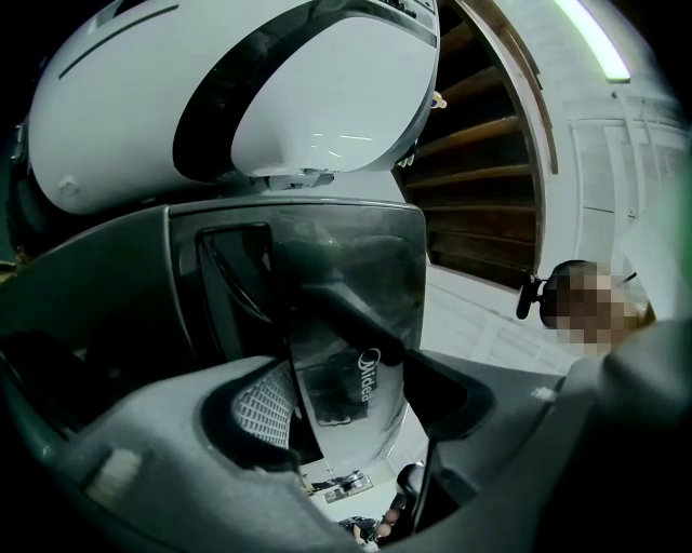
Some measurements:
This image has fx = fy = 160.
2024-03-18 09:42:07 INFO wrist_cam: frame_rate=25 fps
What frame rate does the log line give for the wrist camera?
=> 25 fps
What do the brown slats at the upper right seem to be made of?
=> Wood
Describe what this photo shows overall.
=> A wide, curved view shows a large glossy white rounded object with a black band, and below it a dark, partly see-through part marked Midea. Dark brown slats, like steps or shelves, are at the upper right, and a person with a blurred-out face is at the right. Grey gripper parts fill much of the bottom.
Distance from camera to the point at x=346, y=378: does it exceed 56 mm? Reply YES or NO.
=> YES
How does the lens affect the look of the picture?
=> Fisheye distortion, with dark corners
